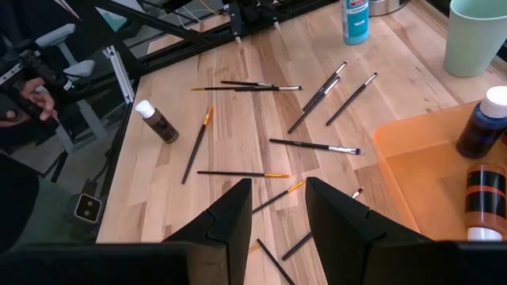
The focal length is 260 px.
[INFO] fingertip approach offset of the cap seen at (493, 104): 0.167 meters
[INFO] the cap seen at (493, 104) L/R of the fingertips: right
